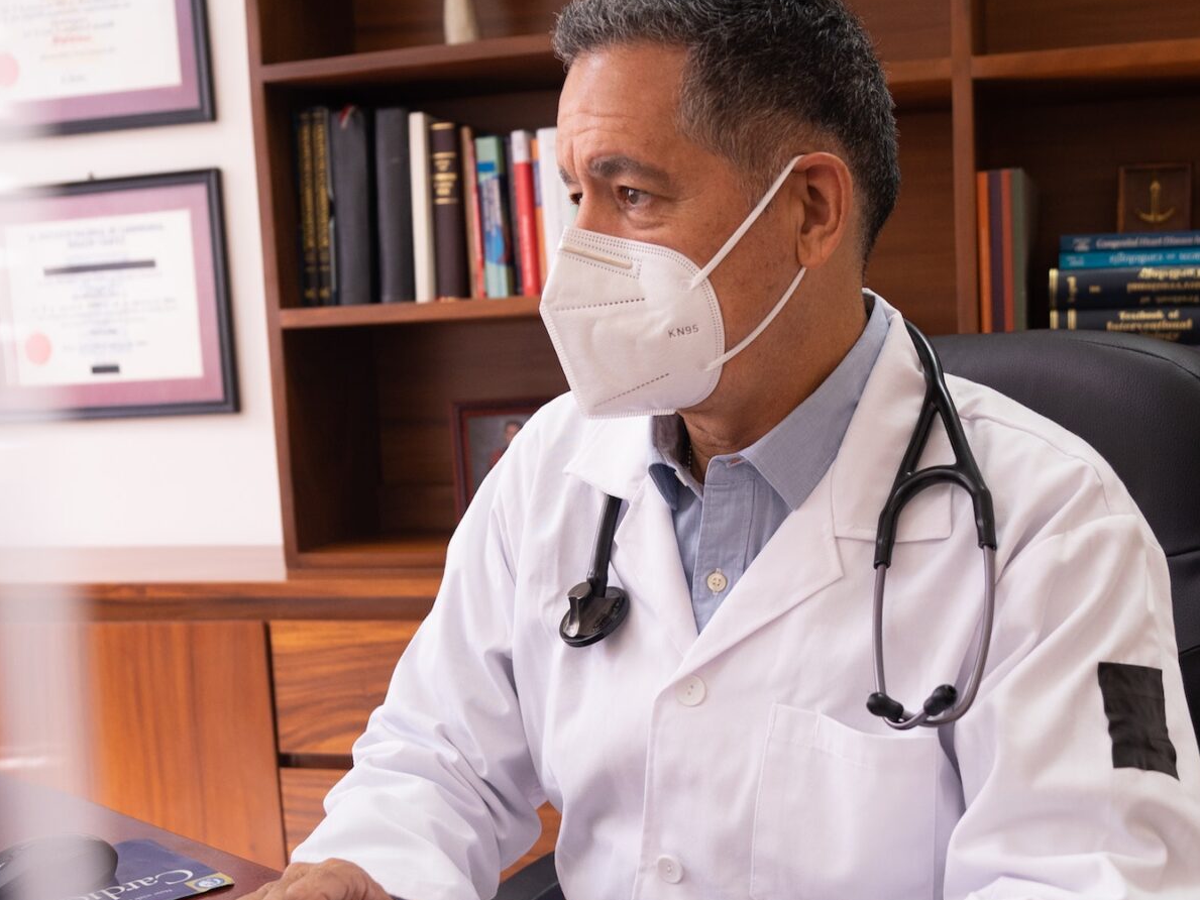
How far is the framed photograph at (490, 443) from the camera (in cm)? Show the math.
Endpoints: (544, 400), (460, 512)
Actual span: about 22.3 cm
Span in the image = sqrt((544 - 460)^2 + (512 - 400)^2) = 140 px
Focal length: about 1530 px
Depth = focal length * actual span / span in the image = 1530 * 22.3 / 140 = 243.7 cm
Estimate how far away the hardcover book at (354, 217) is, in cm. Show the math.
Endpoints: (348, 105), (356, 304)
Actual span: about 30.3 cm
Span in the image = sqrt((356 - 348)^2 + (304 - 105)^2) = 199 px
Depth = focal length * actual span / span in the image = 1530 * 30.3 / 199 = 233.0 cm
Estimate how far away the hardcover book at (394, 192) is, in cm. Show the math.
Endpoints: (390, 107), (396, 302)
Actual span: about 29.2 cm
Span in the image = sqrt((396 - 390)^2 + (302 - 107)^2) = 195 px
Depth = focal length * actual span / span in the image = 1530 * 29.2 / 195 = 229.1 cm
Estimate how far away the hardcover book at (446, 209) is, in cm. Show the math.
Endpoints: (445, 120), (453, 298)
Actual span: about 26.4 cm
Span in the image = sqrt((453 - 445)^2 + (298 - 120)^2) = 178 px
Depth = focal length * actual span / span in the image = 1530 * 26.4 / 178 = 226.9 cm
